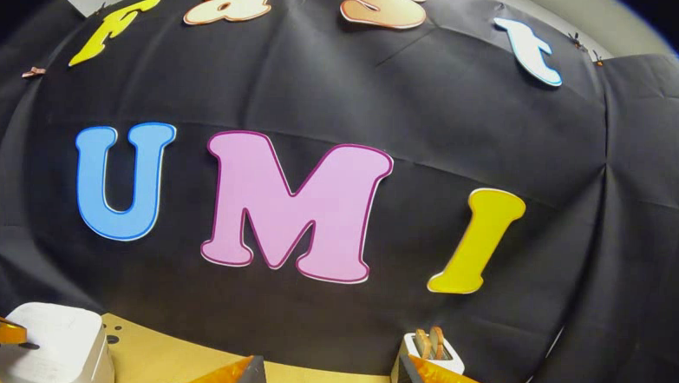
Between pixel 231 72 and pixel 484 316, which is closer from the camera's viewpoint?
pixel 231 72

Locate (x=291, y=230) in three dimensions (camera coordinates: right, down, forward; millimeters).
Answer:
(-92, 84, 525)

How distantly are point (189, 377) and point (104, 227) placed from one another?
458 mm

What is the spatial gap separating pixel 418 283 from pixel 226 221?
1.445 ft

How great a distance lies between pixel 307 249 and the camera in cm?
53.2

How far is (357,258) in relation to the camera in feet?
1.778

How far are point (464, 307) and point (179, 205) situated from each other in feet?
2.359

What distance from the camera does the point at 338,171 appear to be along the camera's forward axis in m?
0.528

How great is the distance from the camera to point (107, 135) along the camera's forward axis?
45.6cm

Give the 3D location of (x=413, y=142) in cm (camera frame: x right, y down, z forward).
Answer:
(14.9, -11.6, 54.5)

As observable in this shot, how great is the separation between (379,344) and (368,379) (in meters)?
0.125

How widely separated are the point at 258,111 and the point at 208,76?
0.497 feet

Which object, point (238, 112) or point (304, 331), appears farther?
point (304, 331)

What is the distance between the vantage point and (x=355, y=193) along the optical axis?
53.3 centimetres

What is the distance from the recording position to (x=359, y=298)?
0.563 metres

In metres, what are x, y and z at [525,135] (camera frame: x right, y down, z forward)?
(0.448, -0.177, 0.555)

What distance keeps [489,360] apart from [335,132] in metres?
0.767

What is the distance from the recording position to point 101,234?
0.491 metres

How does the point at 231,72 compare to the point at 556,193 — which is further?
the point at 556,193

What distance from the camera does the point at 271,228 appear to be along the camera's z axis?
52.2cm

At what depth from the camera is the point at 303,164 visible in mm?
524
